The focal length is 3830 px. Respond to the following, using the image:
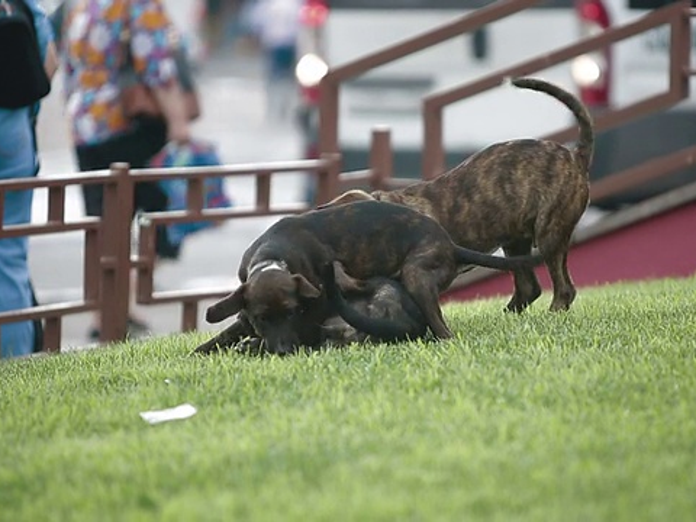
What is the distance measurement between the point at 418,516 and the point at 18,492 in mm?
1655

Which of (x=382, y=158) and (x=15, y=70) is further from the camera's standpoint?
(x=382, y=158)

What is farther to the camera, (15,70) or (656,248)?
(656,248)

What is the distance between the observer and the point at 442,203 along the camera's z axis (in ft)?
57.5

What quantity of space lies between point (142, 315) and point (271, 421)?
1580 cm

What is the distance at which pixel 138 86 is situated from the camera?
24.2 metres

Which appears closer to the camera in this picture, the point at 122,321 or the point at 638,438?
the point at 638,438

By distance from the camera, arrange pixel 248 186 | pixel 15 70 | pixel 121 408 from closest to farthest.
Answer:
pixel 121 408 < pixel 15 70 < pixel 248 186

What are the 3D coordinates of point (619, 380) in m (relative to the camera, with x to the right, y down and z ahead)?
(0.93, 0.41, 13.14)

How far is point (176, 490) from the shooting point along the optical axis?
11.1 metres

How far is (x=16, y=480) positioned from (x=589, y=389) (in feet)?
7.48

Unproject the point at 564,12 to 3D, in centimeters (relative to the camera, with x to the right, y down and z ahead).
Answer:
(175, -200, 3086)

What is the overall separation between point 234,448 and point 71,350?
6.94 meters

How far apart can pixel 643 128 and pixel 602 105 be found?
37cm

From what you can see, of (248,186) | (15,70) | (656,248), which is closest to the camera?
(15,70)

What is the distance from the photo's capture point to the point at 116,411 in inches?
528

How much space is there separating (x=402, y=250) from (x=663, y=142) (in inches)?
525

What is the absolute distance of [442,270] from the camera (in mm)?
16044

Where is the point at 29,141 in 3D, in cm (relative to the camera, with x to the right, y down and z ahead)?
(-166, -62, 2000)

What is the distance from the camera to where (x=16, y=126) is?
64.4 ft

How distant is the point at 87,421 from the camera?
43.2ft

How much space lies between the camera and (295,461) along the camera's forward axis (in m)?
11.6

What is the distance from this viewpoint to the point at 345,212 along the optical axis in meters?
16.2
